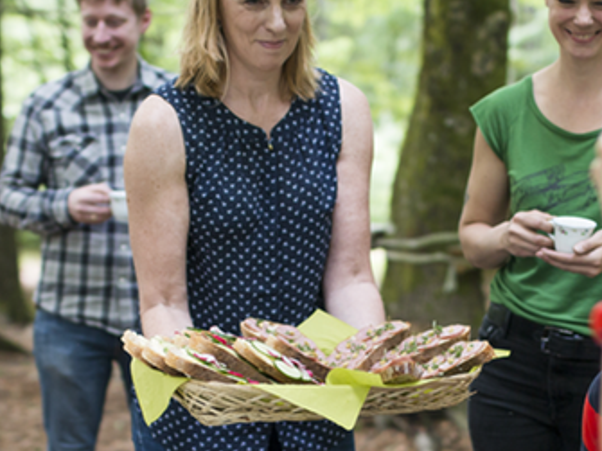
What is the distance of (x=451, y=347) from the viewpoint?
1970 mm

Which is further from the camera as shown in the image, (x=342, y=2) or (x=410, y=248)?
(x=342, y=2)

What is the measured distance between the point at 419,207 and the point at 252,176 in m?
3.05

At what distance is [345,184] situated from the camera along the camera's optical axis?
235 centimetres

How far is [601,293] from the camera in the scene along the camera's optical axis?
8.16 feet

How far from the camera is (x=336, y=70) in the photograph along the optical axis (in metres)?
13.4

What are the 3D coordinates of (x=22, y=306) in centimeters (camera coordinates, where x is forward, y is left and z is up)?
(969, 286, -83)

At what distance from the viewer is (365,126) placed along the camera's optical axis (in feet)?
7.86

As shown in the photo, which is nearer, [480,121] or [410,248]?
[480,121]

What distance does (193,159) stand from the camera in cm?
219

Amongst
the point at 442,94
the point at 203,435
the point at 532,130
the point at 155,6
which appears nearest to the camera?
the point at 203,435

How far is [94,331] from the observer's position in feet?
11.7

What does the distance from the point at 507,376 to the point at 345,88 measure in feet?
2.94

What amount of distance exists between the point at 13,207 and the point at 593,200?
7.33 feet

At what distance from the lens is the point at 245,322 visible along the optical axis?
1988 millimetres

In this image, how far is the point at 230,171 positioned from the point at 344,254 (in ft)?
1.23

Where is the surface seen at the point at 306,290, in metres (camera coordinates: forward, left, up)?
(2.31, -0.01, -0.16)

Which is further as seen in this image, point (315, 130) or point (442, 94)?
point (442, 94)

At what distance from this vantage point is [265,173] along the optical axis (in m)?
2.25

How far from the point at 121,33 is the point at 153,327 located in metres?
1.88

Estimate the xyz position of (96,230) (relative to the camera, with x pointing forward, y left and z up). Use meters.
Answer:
(3.70, 0.80, -0.02)

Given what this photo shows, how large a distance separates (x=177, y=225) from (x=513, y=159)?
40.2 inches

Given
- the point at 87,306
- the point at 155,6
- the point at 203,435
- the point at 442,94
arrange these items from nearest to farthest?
the point at 203,435
the point at 87,306
the point at 442,94
the point at 155,6
